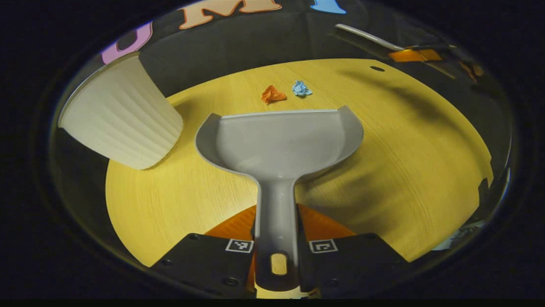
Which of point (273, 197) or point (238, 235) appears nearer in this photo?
point (238, 235)

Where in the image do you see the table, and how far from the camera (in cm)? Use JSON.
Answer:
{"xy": [409, 169], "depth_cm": 18.1}

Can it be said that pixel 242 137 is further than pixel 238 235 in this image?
Yes

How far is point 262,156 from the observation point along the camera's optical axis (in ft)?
0.657

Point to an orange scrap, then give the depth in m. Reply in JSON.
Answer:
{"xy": [272, 94], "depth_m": 0.339}

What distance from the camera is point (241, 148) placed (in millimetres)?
212

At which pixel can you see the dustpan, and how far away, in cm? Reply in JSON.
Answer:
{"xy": [280, 140], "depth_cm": 21.3}

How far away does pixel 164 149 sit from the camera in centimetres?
27.6

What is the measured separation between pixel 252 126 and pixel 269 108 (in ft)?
0.374

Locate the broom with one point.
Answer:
(365, 34)

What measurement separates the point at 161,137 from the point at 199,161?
0.355 ft

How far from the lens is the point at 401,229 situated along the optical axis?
0.442 ft

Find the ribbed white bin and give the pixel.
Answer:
(121,113)

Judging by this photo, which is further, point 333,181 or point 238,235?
point 333,181

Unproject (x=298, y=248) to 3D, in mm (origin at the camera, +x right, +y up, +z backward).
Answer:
(14, -63, -76)

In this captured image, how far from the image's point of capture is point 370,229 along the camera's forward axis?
0.147 metres

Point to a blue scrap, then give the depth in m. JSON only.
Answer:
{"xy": [301, 88], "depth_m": 0.329}

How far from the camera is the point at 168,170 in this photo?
262mm

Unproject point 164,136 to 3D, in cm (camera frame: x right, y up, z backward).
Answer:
(-22.4, 4.0, -26.7)

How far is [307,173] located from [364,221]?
4.61 inches

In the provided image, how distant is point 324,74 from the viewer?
0.405m

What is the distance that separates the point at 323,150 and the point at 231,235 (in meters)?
0.156

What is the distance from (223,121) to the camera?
248 millimetres
